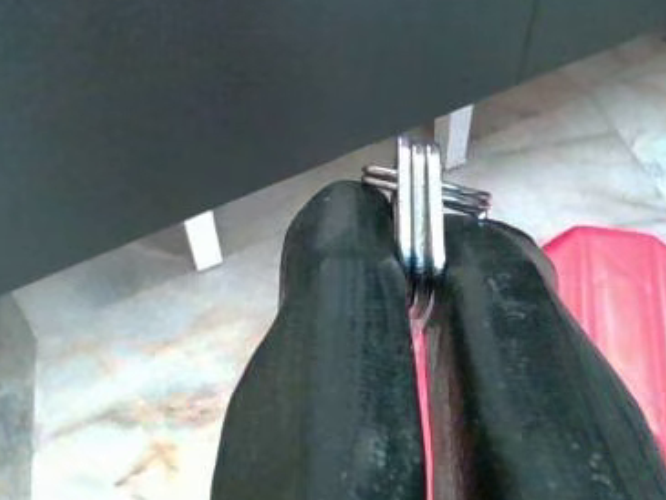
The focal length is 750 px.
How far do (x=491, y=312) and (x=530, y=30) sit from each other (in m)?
0.853

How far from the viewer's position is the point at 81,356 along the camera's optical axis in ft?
3.222

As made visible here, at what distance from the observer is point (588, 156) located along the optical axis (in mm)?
1174

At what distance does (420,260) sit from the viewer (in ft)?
0.271

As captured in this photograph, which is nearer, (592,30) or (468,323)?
(468,323)

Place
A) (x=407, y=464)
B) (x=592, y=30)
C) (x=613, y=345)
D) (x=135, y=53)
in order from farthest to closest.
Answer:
(x=592, y=30) > (x=135, y=53) > (x=613, y=345) > (x=407, y=464)

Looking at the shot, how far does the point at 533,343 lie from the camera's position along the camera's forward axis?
6.6 centimetres

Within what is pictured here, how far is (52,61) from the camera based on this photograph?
576 mm

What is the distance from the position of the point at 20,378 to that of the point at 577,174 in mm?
845

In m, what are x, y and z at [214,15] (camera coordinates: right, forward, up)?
(-0.100, 0.621, 0.200)

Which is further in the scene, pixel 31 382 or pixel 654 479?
pixel 31 382

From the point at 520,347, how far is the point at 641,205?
1137 millimetres

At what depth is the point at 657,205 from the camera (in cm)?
110.6

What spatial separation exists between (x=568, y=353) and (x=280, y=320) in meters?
0.027

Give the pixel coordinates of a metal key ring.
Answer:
(418, 207)

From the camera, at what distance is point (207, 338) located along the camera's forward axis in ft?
3.248

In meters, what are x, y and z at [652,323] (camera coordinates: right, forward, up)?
(0.196, 0.456, -0.045)

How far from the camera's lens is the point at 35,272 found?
0.726m
